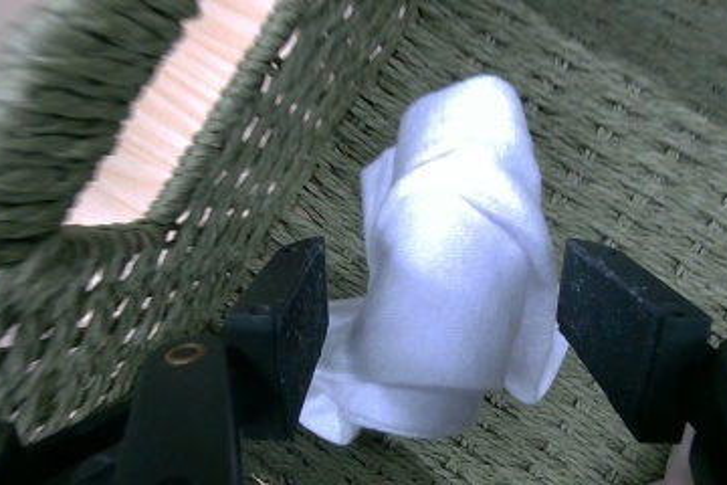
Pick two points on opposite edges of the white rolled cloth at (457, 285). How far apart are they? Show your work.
Physical span: about 8.7 cm
Edge pixels: (419, 436), (509, 84)
Span in the image = sqrt((509 - 419)^2 + (436 - 84)^2) = 363 px
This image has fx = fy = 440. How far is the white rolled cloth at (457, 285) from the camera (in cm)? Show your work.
Depth = focal length * physical span / span in the image = 440 * 8.7 / 363 = 10.5 cm
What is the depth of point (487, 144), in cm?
10.5
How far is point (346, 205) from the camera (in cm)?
17.1
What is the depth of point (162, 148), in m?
0.183
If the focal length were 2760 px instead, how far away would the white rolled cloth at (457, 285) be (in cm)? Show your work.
Depth = focal length * physical span / span in the image = 2760 * 8.7 / 363 = 66.1 cm
